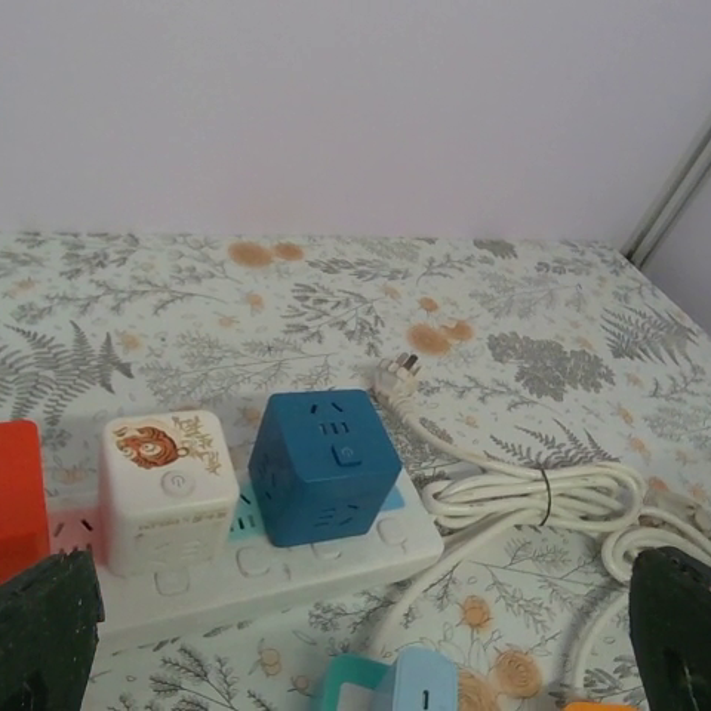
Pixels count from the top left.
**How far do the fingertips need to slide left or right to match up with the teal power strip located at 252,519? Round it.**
My estimate is 6 centimetres to the left.

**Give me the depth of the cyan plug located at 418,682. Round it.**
Looks like 27 centimetres.

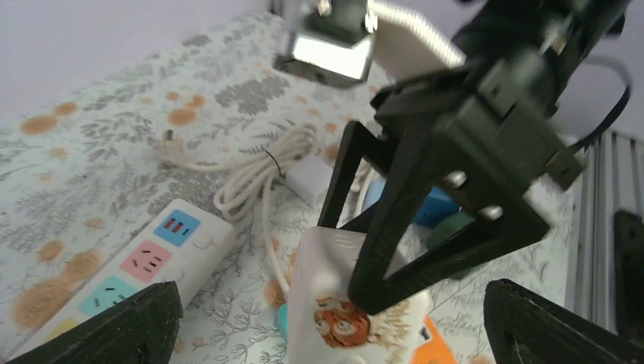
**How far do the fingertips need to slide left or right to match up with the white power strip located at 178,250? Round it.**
My estimate is 14 centimetres to the left.

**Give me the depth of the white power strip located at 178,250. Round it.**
Looks like 31 centimetres.

